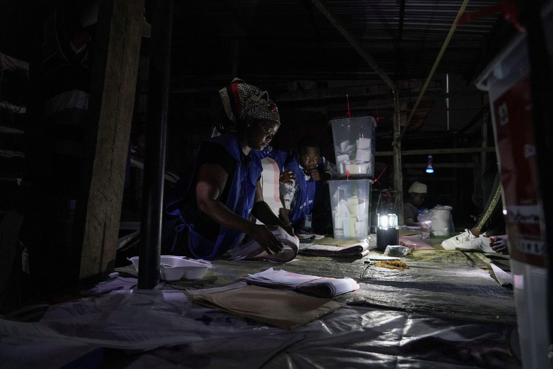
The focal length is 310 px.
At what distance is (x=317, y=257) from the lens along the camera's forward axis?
2.39 meters

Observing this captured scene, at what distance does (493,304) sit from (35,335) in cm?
152

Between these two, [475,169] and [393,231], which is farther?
[475,169]

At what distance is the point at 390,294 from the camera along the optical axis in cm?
135

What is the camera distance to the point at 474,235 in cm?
282

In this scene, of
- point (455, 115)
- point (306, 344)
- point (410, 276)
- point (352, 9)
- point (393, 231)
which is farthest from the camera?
point (455, 115)

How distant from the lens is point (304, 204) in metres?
4.64

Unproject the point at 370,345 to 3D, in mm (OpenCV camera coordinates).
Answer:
(253, 432, 834)

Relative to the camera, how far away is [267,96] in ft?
8.24

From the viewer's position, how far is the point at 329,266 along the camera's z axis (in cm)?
199

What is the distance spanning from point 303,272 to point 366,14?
3.32 m

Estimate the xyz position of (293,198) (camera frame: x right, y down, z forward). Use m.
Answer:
(0.25, 0.20, 4.52)

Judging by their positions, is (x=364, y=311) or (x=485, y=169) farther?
(x=485, y=169)

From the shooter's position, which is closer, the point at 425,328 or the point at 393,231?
the point at 425,328

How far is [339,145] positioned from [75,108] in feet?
9.32

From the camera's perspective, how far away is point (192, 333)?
870 millimetres

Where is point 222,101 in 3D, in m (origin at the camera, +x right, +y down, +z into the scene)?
(-0.45, -0.70, 2.62)

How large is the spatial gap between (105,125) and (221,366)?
3.70ft

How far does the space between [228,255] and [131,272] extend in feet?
2.82

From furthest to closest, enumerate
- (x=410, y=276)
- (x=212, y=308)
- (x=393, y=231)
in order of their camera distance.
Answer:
1. (x=393, y=231)
2. (x=410, y=276)
3. (x=212, y=308)

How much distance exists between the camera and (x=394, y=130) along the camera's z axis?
4863 millimetres

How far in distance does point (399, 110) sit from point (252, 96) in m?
3.27

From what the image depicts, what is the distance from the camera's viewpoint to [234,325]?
37.0 inches
